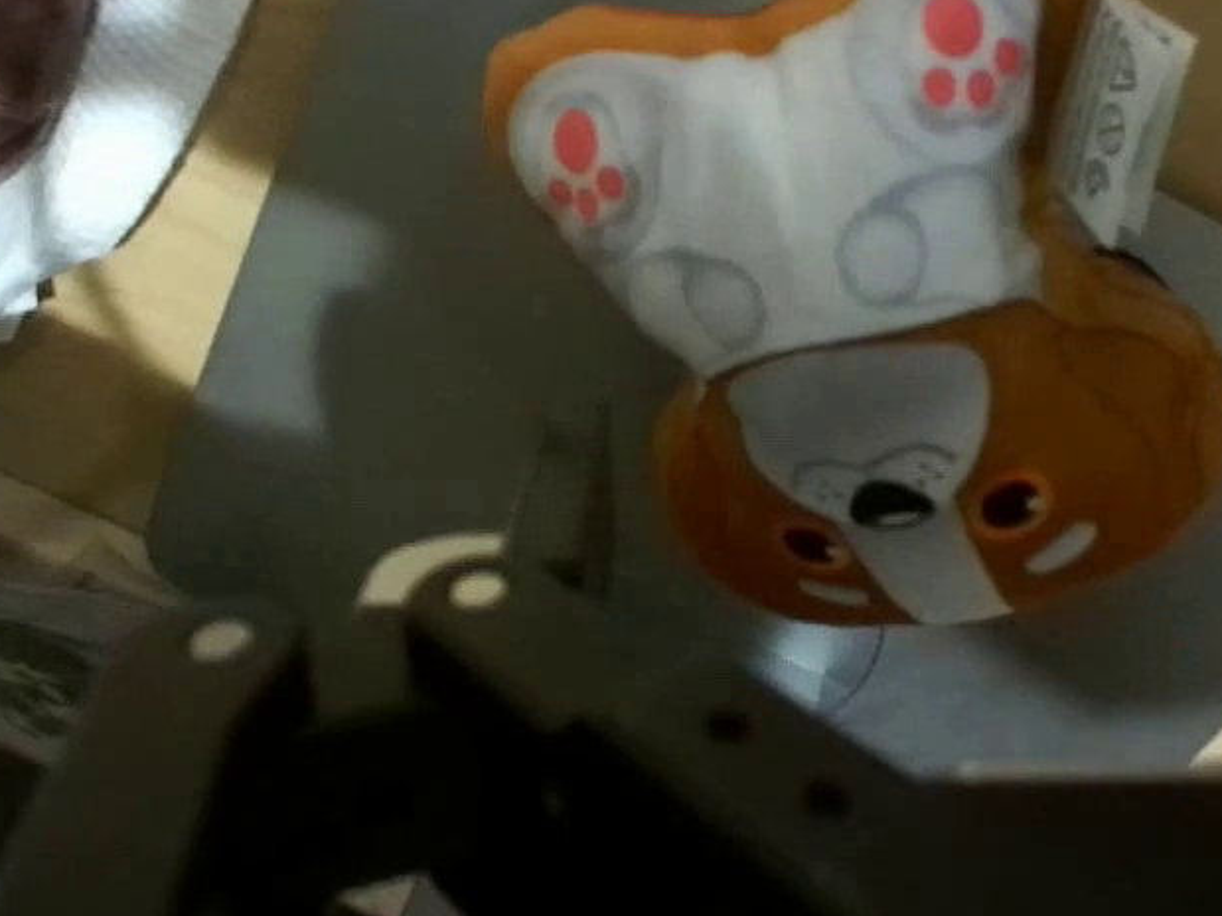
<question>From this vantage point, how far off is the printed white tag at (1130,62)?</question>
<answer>0.207m</answer>
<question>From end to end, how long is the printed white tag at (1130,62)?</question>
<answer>0.034m</answer>
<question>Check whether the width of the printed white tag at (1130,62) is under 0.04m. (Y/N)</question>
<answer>Y</answer>
